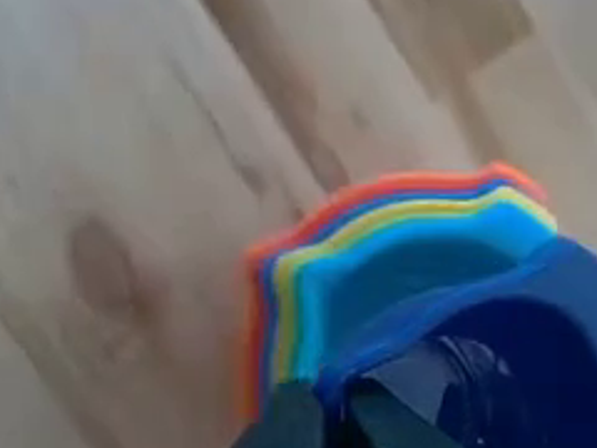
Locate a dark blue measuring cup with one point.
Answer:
[518, 379]

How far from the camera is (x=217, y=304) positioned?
0.228 meters

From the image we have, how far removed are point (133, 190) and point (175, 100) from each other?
0.029m

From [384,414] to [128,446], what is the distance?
14.3 centimetres

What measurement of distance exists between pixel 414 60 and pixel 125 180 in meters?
0.095

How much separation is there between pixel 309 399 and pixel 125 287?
0.135 metres

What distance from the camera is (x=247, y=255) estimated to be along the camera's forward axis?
23.2 centimetres

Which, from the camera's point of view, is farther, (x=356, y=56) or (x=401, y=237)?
(x=356, y=56)

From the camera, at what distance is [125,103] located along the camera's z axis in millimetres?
229

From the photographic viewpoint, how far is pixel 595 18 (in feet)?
0.886

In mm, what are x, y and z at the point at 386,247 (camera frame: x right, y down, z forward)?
(18, 5, 167)

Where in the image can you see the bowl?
(419, 379)

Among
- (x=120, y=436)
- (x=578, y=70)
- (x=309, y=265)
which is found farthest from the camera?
(x=578, y=70)

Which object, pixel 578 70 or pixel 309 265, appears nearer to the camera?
pixel 309 265

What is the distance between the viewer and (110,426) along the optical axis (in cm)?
21.7

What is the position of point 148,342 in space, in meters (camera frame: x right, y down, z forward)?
(-0.042, 0.033, 0.222)

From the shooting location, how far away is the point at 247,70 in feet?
0.784

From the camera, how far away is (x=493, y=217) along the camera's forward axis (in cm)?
17.5

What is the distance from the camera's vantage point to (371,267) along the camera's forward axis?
0.166 meters
